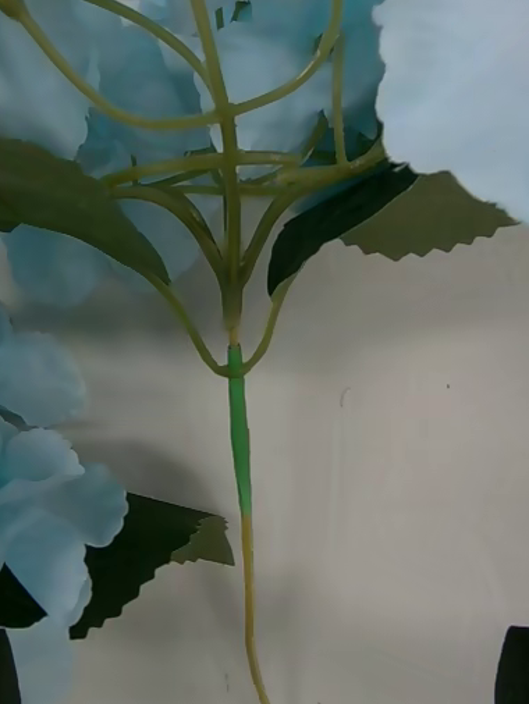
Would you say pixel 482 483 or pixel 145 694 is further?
pixel 145 694

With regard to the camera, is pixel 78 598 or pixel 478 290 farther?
pixel 478 290

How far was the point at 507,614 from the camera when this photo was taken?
0.177 meters

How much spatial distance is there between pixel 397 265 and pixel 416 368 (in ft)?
0.102

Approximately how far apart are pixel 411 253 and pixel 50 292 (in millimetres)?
108

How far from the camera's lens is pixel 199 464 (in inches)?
6.89

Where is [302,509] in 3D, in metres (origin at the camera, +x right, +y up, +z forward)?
(0.012, -0.051, 0.175)

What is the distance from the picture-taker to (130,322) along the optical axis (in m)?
0.169

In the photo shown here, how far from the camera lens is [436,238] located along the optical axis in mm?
160

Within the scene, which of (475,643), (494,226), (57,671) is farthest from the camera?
(475,643)

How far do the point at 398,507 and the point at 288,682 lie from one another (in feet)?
0.248

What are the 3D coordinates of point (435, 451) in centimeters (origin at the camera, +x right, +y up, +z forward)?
(5.3, -3.1, 17.0)

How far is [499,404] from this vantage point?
0.166m

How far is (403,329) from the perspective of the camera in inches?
6.47

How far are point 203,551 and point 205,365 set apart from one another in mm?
63

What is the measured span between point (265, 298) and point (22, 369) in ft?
0.243

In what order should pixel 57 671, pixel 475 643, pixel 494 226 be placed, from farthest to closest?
pixel 475 643, pixel 494 226, pixel 57 671

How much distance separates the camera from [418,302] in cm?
16.3

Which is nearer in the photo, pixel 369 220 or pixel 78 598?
pixel 78 598

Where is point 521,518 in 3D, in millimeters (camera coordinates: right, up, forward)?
(80, -52, 171)

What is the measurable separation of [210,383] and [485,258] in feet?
0.290

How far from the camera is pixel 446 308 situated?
16.3 centimetres

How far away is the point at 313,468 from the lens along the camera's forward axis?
0.173 meters
